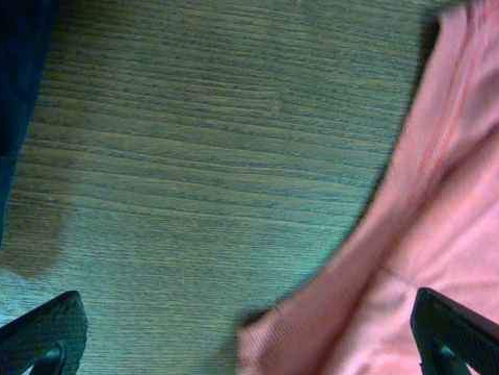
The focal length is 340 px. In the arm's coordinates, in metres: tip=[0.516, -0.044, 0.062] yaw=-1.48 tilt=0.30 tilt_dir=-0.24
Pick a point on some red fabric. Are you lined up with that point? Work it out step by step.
Red fabric: at (469, 232)
Where the gripper would land: (234, 234)
Gap right in the picture: about 0.122 m
Gap up in the picture: about -0.001 m
Picture right, in the arm's axes = (cos(yaw), sin(yaw)) = (cos(-1.48), sin(-1.48)) = (0.091, -0.996)
Picture up, in the arm's axes = (-sin(yaw), cos(yaw)) = (0.996, 0.091)
Move = gap right * picture right + gap up * picture up = 0.122 * (0.091, -0.996) + (-0.001) * (0.996, 0.091) = (0.010, -0.122) m
New position = tip + move = (0.516, -0.044) + (0.010, -0.122) = (0.526, -0.166) m
Distance to move = sqrt(0.010^2 + (-0.122)^2) = 0.122 m
Lined up (within 0.02 m)? 0.122 >= 0.02, so no
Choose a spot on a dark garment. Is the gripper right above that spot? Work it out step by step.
Dark garment: at (2, 26)
Where the gripper would land: (234, 234)
Gap right in the picture: about -0.079 m
Gap up in the picture: about 0.082 m
Picture right, in the arm's axes = (cos(yaw), sin(yaw)) = (cos(-1.48), sin(-1.48)) = (0.091, -0.996)
Picture up, in the arm's axes = (-sin(yaw), cos(yaw)) = (0.996, 0.091)
Move = gap right * picture right + gap up * picture up = -0.079 * (0.091, -0.996) + 0.082 * (0.996, 0.091) = (0.074, 0.086) m
New position = tip + move = (0.516, -0.044) + (0.074, 0.086) = (0.590, 0.042) m
Distance to move = sqrt(0.074^2 + 0.086^2) = 0.113 m
Lined up (within 0.02 m)? 0.113 >= 0.02, so no
